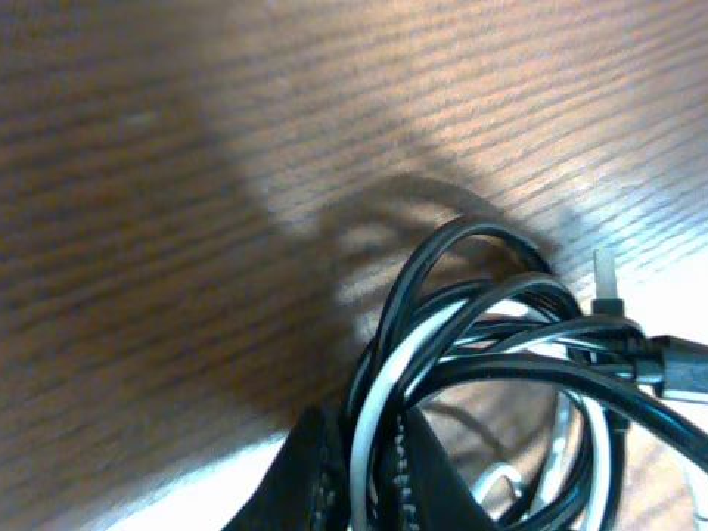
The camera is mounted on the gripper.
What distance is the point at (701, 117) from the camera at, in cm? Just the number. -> 13.9
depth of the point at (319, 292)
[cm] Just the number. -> 9.7
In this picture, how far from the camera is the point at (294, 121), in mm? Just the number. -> 87
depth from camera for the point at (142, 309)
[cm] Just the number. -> 8.3
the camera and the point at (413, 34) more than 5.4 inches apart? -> no
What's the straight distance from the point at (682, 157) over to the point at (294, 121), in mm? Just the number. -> 121
